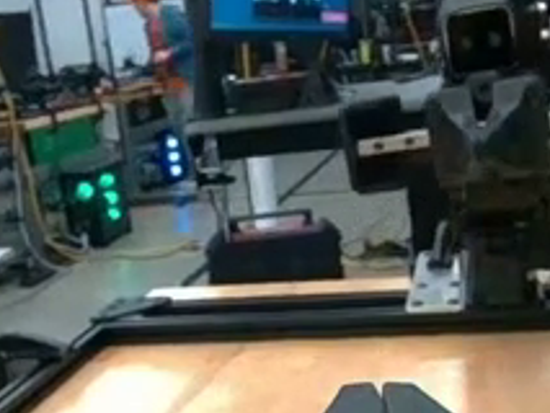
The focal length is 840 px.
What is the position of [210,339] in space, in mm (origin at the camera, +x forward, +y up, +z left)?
(766, -123, 59)

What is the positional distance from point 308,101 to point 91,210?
14.029 ft

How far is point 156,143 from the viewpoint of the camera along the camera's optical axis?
6.324m

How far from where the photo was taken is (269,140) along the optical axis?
4.607 feet

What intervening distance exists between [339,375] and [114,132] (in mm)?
5777

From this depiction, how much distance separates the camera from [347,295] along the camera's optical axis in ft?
2.602

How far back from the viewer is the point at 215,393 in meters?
0.640

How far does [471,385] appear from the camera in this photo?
595mm

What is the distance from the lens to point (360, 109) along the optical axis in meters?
0.559

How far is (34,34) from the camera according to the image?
5.850 metres

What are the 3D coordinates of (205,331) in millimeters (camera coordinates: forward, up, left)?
(770, -117, 64)

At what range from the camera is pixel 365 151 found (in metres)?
0.564

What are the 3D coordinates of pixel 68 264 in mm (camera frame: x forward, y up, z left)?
(5110, -360, 1247)

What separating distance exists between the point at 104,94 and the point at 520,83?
223.77 inches

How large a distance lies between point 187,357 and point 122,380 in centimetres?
6.4

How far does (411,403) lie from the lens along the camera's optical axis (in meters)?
0.096

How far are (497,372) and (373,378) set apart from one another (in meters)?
0.094

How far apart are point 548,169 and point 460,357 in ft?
0.653
